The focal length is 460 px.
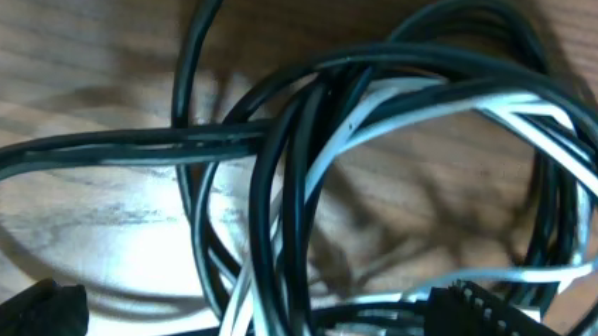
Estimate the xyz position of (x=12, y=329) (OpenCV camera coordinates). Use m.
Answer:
(-0.049, 0.028, 0.075)

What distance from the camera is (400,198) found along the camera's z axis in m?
0.151

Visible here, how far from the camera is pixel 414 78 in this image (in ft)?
0.374

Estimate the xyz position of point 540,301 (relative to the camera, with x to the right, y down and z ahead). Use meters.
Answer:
(0.071, 0.040, 0.145)

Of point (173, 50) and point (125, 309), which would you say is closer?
point (173, 50)

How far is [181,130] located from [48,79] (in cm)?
4.8

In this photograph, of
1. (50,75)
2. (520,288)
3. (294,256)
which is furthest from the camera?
(520,288)

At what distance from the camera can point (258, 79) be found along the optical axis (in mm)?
132

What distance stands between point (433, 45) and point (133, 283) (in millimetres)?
116

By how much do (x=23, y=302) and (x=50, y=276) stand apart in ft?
0.235

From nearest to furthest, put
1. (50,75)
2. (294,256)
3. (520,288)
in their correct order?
(294,256) < (50,75) < (520,288)

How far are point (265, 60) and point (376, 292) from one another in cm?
8.8

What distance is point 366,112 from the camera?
0.342 feet

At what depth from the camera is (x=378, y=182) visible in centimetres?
14.8

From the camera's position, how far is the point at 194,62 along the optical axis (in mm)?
121

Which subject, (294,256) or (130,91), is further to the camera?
(130,91)

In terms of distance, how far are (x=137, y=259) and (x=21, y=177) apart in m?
0.044

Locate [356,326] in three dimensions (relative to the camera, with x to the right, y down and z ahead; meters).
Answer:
(0.017, 0.047, 0.139)

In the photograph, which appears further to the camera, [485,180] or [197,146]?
[485,180]

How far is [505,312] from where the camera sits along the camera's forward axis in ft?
0.274

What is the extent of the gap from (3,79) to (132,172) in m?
0.045

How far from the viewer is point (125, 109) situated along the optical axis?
0.129m

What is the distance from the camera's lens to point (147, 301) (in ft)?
0.498
